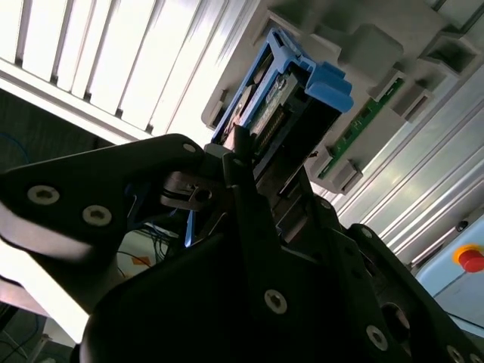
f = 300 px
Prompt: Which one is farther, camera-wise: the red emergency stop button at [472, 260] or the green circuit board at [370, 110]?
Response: The red emergency stop button

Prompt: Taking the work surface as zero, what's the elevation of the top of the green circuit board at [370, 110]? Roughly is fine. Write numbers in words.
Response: Three centimetres

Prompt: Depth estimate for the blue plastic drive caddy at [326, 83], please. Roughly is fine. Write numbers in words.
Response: Twelve centimetres

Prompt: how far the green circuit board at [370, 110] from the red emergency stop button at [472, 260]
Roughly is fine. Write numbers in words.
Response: Twenty-four centimetres

